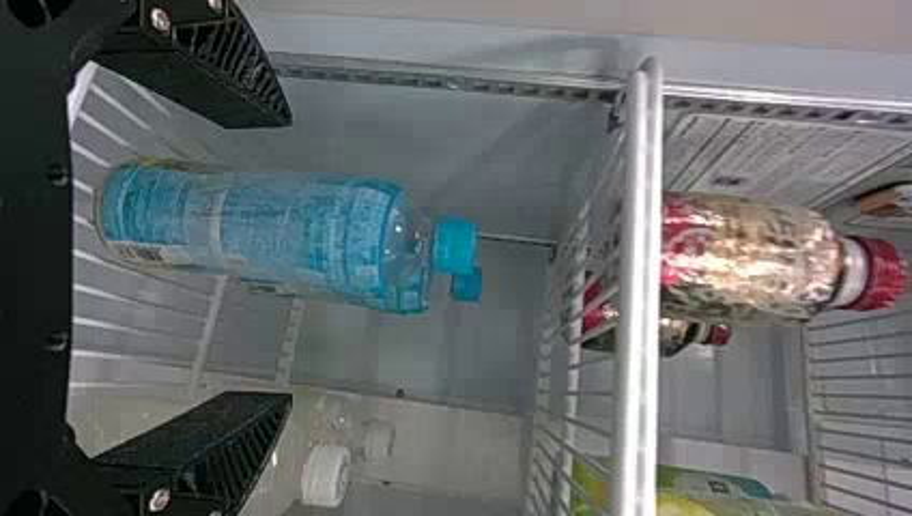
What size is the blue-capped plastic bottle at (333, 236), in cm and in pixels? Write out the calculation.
True size ≈ 20.0 cm
Endpoints: (98, 215), (473, 249)
Size in the image = √((473 − 98)² + (249 − 215)²) = 377 px
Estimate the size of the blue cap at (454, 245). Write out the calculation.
True size ≈ 2.9 cm
Endpoints: (452, 270), (458, 217)
Size in the image = √((458 − 452)² + (270 − 217)²) = 53 px
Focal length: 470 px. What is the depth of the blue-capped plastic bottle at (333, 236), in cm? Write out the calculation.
Depth = focal length × true size / size in the image = 470 × 20.0 / 377 = 24.9 cm
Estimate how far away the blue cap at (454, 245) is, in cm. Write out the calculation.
Depth = focal length × true size / size in the image = 470 × 2.9 / 53 = 25.7 cm
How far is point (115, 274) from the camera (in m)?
0.274
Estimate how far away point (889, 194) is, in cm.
31.6
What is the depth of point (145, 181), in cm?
24.7
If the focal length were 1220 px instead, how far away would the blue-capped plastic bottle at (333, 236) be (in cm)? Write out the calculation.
Depth = focal length × true size / size in the image = 1220 × 20.0 / 377 = 64.7 cm
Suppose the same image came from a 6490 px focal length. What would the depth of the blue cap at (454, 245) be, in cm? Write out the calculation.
Depth = focal length × true size / size in the image = 6490 × 2.9 / 53 = 355.1 cm
